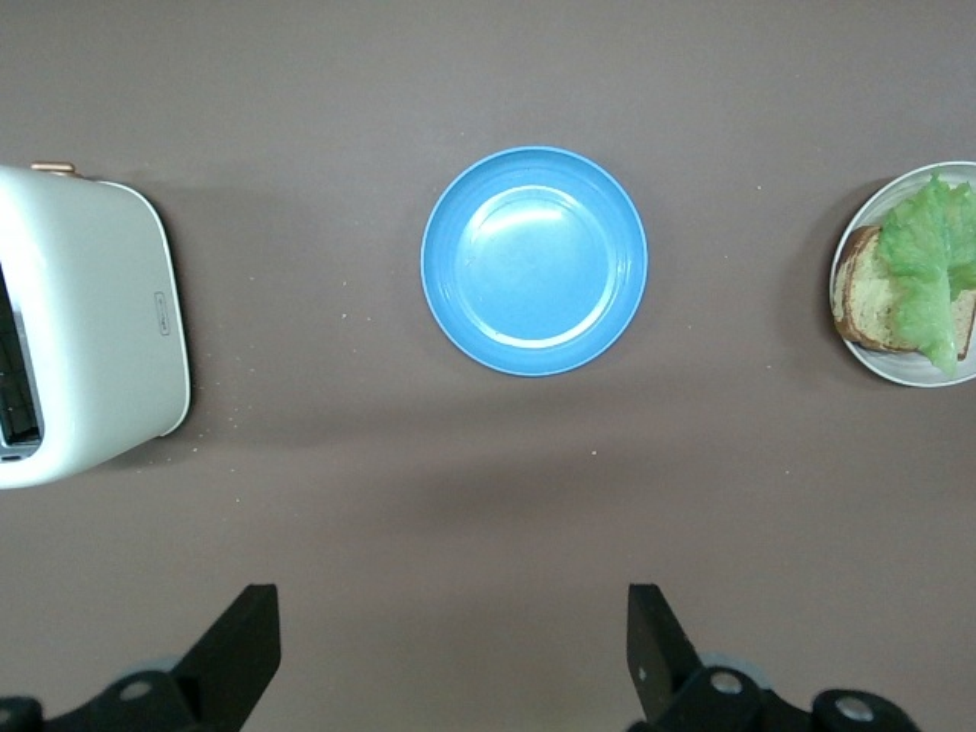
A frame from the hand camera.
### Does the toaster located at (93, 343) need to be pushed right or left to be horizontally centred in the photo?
right

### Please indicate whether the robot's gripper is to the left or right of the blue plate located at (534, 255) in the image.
left

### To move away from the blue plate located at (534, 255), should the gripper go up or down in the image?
down

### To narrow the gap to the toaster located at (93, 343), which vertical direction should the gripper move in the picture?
up

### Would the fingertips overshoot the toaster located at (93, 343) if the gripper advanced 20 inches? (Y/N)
Y

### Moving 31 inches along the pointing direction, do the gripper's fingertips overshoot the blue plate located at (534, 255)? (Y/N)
Y

